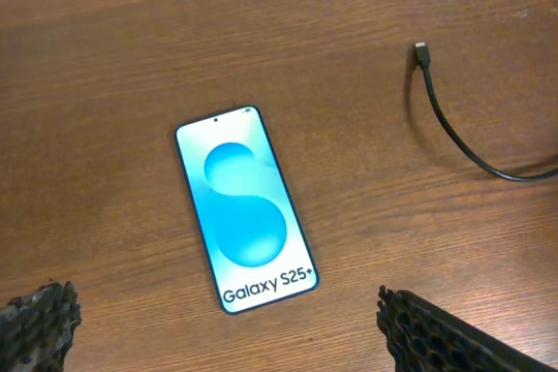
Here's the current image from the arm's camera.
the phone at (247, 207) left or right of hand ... Right
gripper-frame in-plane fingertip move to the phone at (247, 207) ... 1.0 cm to the right and 5.9 cm down
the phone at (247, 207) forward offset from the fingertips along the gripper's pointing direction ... 16.0 cm
